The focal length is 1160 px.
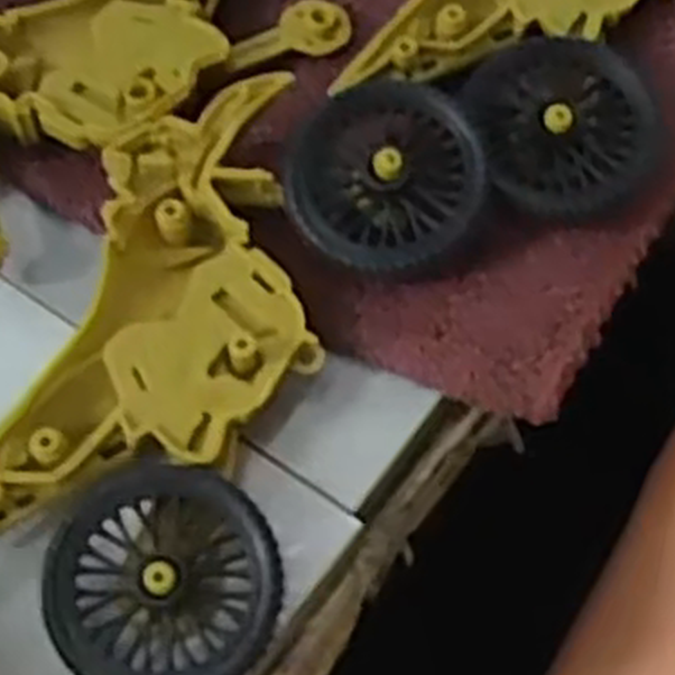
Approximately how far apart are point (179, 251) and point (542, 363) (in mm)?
70

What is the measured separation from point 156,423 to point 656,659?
11.5 cm

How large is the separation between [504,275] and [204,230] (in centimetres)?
5.6

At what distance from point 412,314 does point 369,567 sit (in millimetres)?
46

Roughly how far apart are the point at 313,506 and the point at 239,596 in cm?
2.2

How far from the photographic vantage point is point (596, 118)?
22.3cm

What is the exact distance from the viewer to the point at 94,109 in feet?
0.750

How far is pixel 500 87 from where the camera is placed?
0.226 meters

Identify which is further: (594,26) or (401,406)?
(594,26)

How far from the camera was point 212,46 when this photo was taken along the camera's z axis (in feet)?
0.766

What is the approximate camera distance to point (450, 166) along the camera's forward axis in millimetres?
214

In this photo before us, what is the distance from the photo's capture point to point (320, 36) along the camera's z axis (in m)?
0.242

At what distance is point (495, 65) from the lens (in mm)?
227

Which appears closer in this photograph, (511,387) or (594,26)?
(511,387)

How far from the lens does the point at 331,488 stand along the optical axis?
20.3 centimetres

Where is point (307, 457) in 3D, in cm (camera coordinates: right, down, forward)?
(-0.5, 2.1, 20.7)

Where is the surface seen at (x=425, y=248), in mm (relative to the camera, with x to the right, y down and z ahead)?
(16, -16, 209)

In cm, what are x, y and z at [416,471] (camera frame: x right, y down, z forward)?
(1.4, 2.4, 20.9)

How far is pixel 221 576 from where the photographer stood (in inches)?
7.43

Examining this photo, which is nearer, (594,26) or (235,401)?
(235,401)

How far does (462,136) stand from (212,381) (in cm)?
6.4
